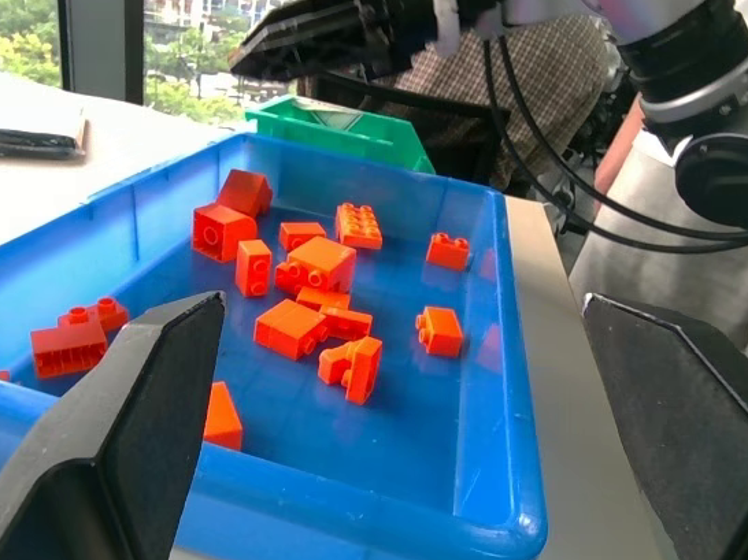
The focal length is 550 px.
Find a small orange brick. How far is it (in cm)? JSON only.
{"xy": [450, 253], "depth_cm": 42.4}
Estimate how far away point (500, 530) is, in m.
0.150
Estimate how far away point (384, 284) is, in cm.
38.5
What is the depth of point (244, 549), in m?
0.179
